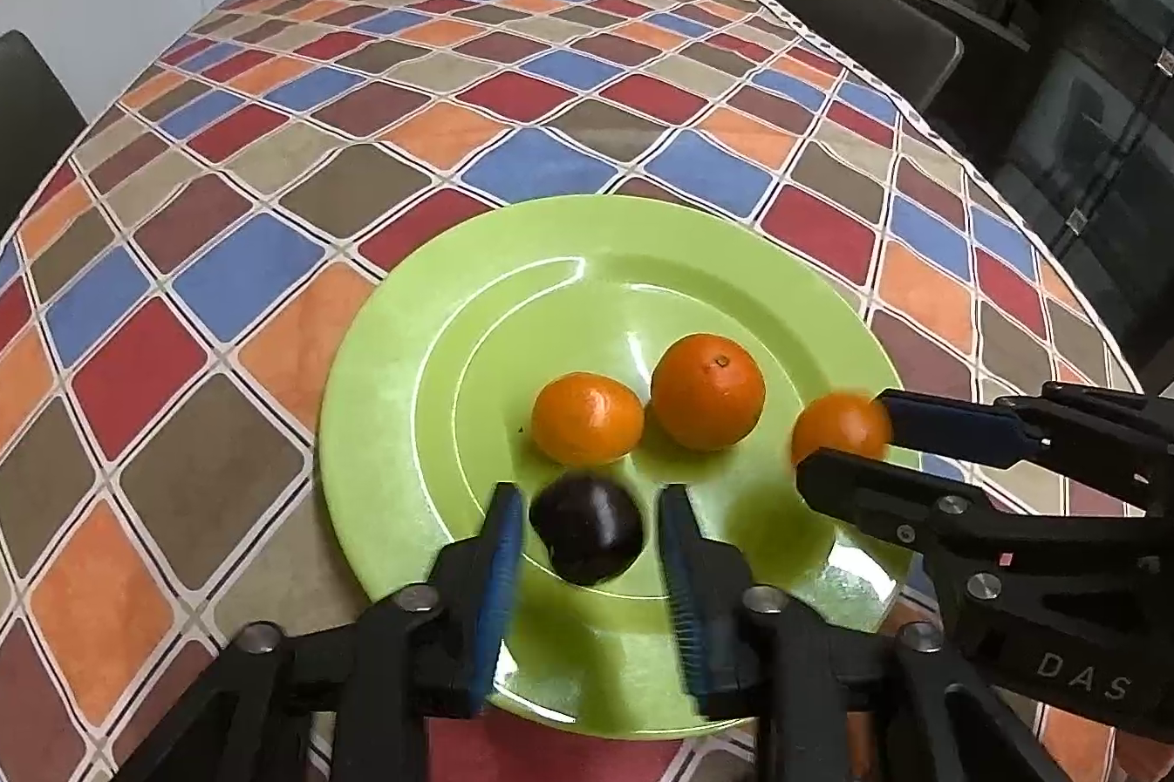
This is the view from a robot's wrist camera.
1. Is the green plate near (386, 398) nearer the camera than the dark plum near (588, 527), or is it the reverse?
dark plum
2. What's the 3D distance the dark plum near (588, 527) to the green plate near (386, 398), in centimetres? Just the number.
9.5
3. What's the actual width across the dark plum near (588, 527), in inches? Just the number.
0.8
